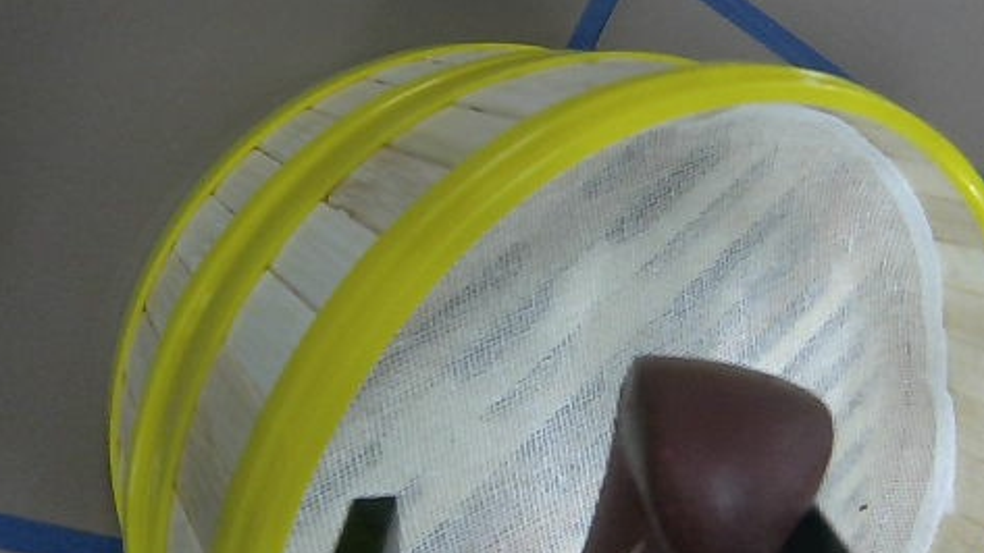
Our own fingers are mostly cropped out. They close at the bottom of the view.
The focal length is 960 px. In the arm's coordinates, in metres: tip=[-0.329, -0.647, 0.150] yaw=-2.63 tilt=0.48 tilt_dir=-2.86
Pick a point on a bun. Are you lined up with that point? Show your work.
Bun: at (718, 518)
Spot straight below the gripper: (579, 543)
Gap right in the image: about 0.008 m
Gap up in the image: about 0.015 m
Image right, in the arm's axes = (cos(yaw), sin(yaw)) = (cos(-2.63), sin(-2.63)) = (-0.872, -0.490)
Image up, in the arm's axes = (-sin(yaw), cos(yaw)) = (0.490, -0.872)
Move = gap right * image right + gap up * image up = 0.008 * (-0.872, -0.490) + 0.015 * (0.490, -0.872) = (0.000, -0.017) m
Goal = tip + move = (-0.329, -0.647) + (0.000, -0.017) = (-0.329, -0.664) m
Length of the move = sqrt(0.000^2 + (-0.017)^2) = 0.017 m
Lined up (within 0.02 m)? 0.017 < 0.02, so yes
